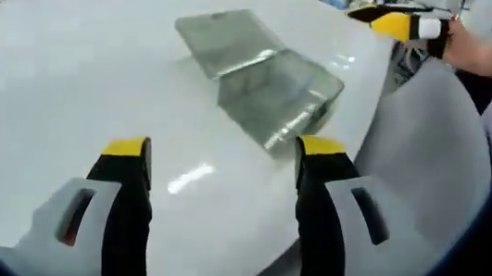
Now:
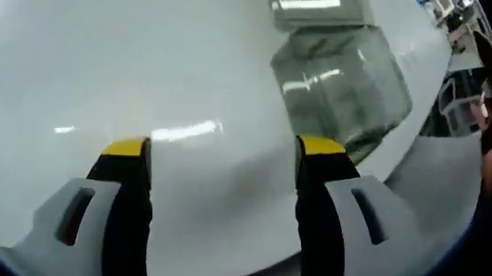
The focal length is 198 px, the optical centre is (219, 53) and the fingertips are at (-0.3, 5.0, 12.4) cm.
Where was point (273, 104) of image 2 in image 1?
[231, 129]
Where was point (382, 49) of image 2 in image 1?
[299, 61]
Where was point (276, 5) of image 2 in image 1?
[206, 69]
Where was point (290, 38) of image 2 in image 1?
[221, 86]
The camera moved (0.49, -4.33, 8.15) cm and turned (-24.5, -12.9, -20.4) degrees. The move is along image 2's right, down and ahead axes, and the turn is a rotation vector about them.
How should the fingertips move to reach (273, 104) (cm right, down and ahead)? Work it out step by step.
Same point in image 1: (231, 129)
Lens distortion: small
Corrected for the turn = (231, 129) rotated by (24.5, 12.9, 20.4) degrees = (263, 50)
Shift in y = 50 - 104 = -54 px
Pixels from centre = 50 - 53 = -3 px
Depth = (focal length * move down - pixels from centre * move ahead) / shift = (198 * (-4.33) - (-3) * 8.15) / (-54) = (-857.34 - (-24.45)) / (-54) = -832.89 / (-54) = 15.4 cm
Right of the camera ~ 4.4 cm
Down from the camera ~ 4.2 cm
From the fingertips = (right, down, depth) - fingertips = (4.4, 4.2, 15.4) - (-0.3, 5.0, 12.4) = (4.7, -0.8, 3.0) cm
Between the fingers? no
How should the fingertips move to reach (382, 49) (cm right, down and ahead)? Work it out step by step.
Same point in image 1: (299, 61)
Lens distortion: too large to triangulate
Estimated depth ~ 18.6 cm
Right of the camera ~ 20.5 cm
Down from the camera ~ -0.5 cm
From the fingertips = (right, down, depth) - fingertips = (20.5, -0.5, 18.6) - (-0.3, 5.0, 12.4) = (20.8, -5.5, 6.2) cm
Between the fingers? no
